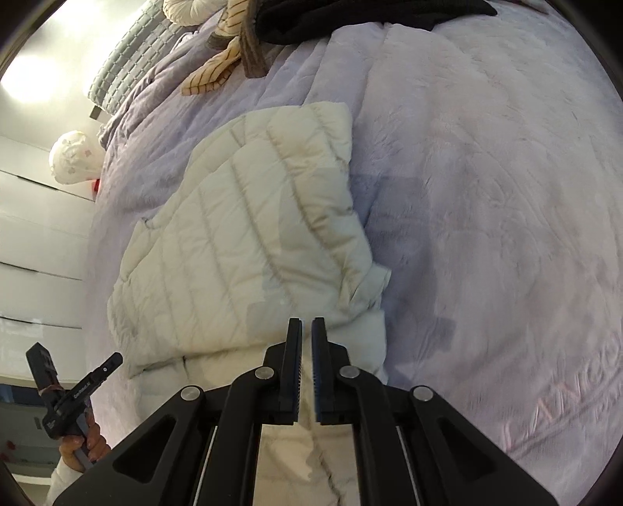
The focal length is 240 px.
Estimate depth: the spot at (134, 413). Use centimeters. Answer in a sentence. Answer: The spot at (134, 413) lies at roughly 33.1 centimeters from the camera.
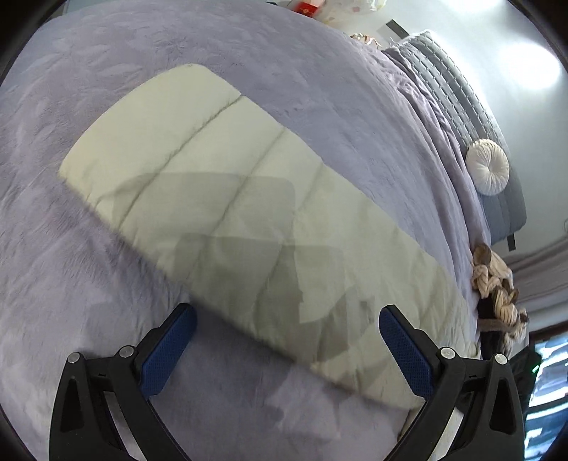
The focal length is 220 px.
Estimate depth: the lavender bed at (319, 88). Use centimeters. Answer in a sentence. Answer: The lavender bed at (319, 88) lies at roughly 19.5 centimeters from the camera.
